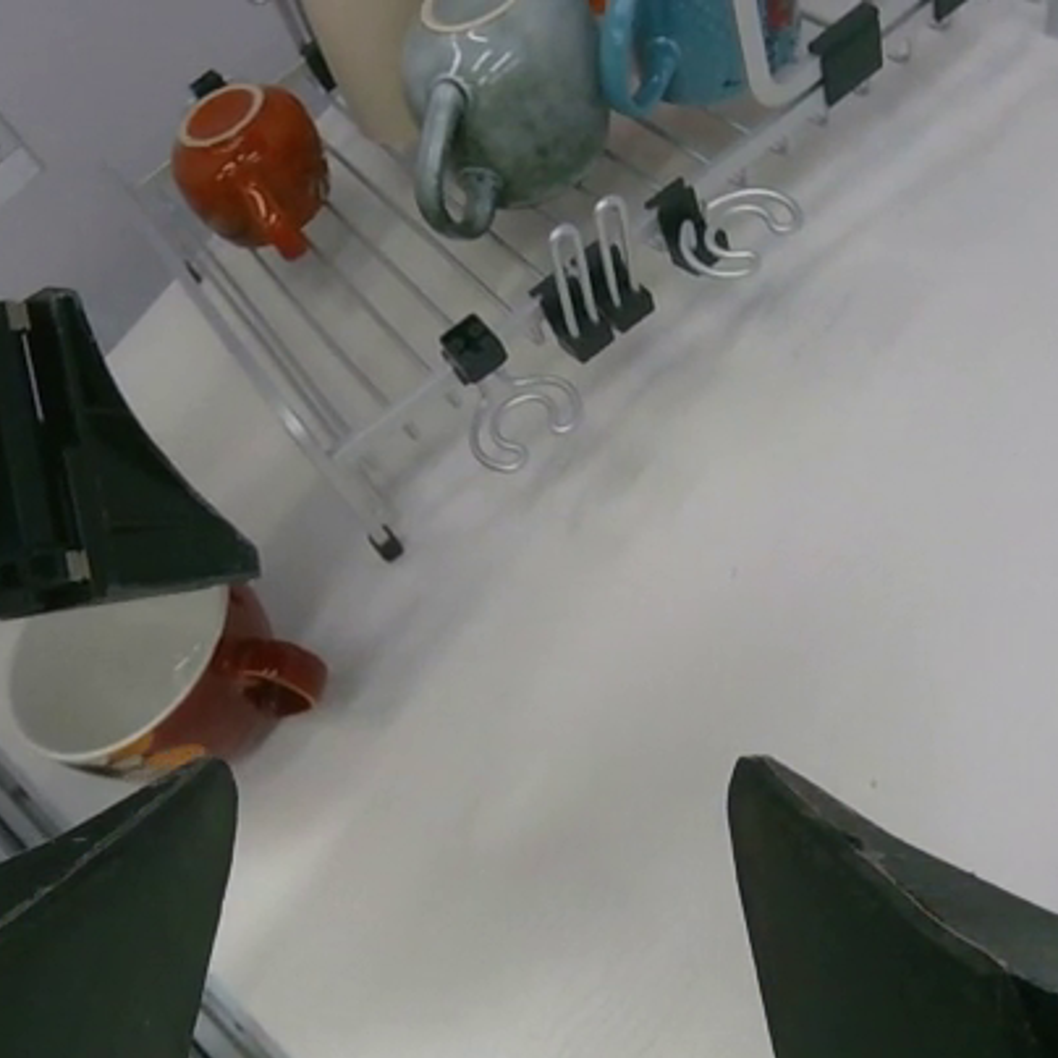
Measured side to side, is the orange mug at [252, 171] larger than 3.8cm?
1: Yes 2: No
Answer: 1
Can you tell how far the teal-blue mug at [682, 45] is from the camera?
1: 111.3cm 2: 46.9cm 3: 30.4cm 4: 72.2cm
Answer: 2
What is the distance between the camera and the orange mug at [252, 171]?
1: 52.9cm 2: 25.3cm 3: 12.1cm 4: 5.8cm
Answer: 1
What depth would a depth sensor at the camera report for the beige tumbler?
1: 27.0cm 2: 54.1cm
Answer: 2
